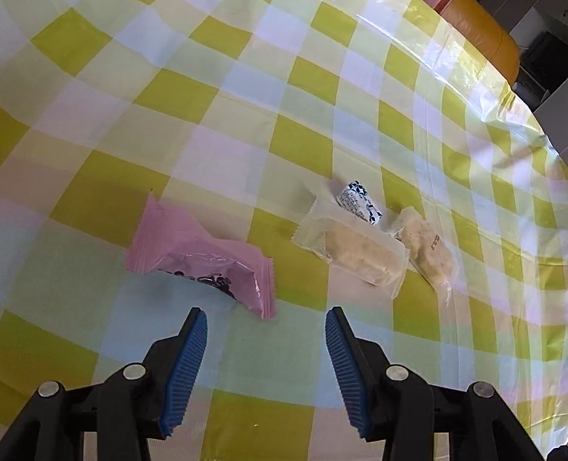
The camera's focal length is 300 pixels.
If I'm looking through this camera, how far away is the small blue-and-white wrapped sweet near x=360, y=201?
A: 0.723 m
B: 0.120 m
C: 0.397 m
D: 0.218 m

D: 0.218 m

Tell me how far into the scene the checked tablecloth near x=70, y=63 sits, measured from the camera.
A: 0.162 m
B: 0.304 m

A: 0.162 m

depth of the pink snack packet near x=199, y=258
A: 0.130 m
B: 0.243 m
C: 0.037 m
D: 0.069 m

A: 0.130 m

